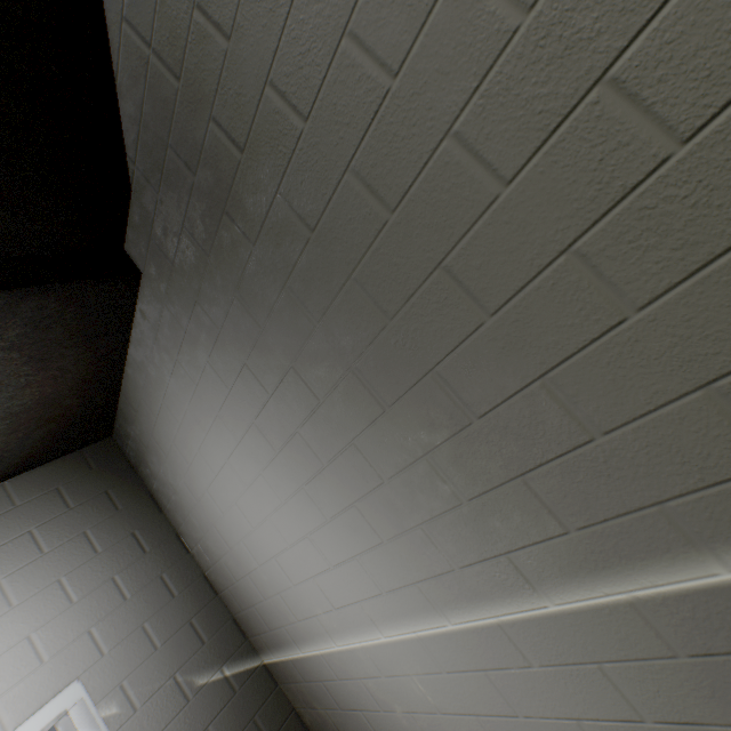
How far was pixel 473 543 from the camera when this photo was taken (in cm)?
104

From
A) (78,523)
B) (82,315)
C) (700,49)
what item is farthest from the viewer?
(78,523)

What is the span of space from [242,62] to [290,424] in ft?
3.60

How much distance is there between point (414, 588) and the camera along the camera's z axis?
1259mm

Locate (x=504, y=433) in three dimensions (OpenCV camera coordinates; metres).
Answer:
(0.33, 0.16, 0.88)

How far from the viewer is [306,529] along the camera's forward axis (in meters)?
1.54

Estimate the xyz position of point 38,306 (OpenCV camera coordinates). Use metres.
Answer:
(-1.27, -0.23, 1.42)

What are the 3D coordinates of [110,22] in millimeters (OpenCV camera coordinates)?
(-853, -1147, 1222)

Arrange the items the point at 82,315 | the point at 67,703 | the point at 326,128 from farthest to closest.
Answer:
the point at 67,703
the point at 82,315
the point at 326,128

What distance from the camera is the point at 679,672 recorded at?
822 millimetres

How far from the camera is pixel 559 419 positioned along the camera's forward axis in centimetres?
80

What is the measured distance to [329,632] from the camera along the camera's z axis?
67.4 inches

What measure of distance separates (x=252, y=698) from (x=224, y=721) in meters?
0.18

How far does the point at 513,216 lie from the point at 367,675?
1939mm

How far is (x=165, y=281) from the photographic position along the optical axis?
5.09ft

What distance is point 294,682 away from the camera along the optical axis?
7.11 ft

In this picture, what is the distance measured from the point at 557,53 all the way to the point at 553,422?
2.23 feet

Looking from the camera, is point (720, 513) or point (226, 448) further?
point (226, 448)

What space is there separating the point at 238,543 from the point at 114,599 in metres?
0.90

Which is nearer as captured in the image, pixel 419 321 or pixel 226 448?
pixel 419 321

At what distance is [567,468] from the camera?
0.82 m

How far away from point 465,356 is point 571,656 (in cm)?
86

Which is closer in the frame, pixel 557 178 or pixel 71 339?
pixel 557 178
